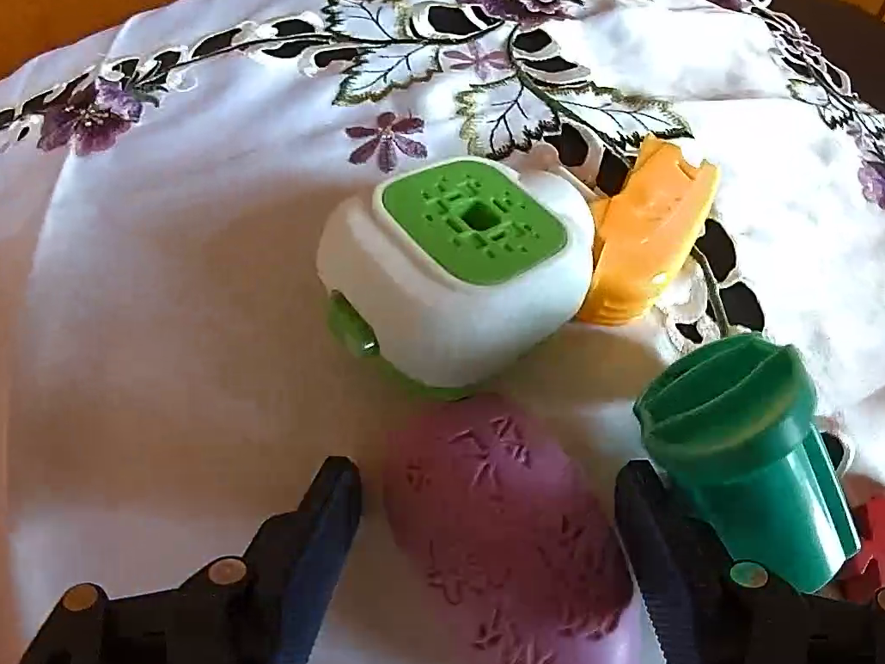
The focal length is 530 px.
1. Going by the picture, should the white embroidered cloth at (x=145, y=330) be shifted left or right to make it more off-centre?
left
2. Where, left or right, would the orange clip be in a top-bottom flipped copy of the picture?
right
3. Suppose the white embroidered cloth at (x=145, y=330) gets nudged to the right in the picture; would it end up more centred?
yes
4. After a quarter turn clockwise of the image, which of the green ribbed cap at (x=738, y=460) or the orange clip lies closer to the left edge?
the green ribbed cap
5. Which of the green ribbed cap at (x=738, y=460) or the orange clip could the wrist camera touch with a longer straight move?
the orange clip
